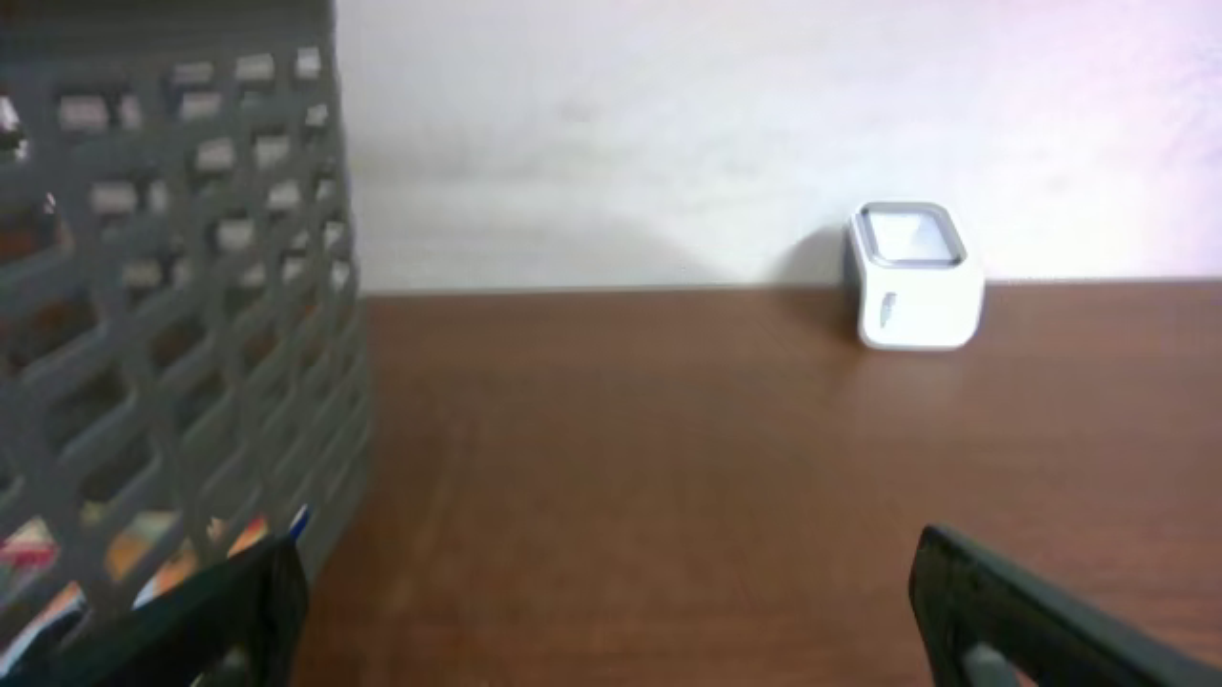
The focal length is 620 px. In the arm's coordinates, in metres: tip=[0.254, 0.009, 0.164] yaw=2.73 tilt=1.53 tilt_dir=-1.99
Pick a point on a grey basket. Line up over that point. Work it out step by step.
Grey basket: pixel (184, 373)
Spot straight below the gripper: below the picture
Error right in the picture ~ -0.135 m
Error up in the picture ~ 0.099 m
Picture right, in the arm's axes = (cos(yaw), sin(yaw)) = (cos(2.73), sin(2.73)) = (-0.916, 0.400)
Picture up, in the arm's axes = (-sin(yaw), cos(yaw)) = (-0.400, -0.916)
Move = error right * picture right + error up * picture up = -0.135 * (-0.916, 0.400) + 0.099 * (-0.400, -0.916) = (0.084, -0.145) m
New position = tip + move = (0.254, 0.009) + (0.084, -0.145) = (0.338, -0.136) m
Length of the move = sqrt(0.084**2 + (-0.145)**2) = 0.168 m
Lined up already (within 0.02 m)? 0.168 >= 0.02, so no
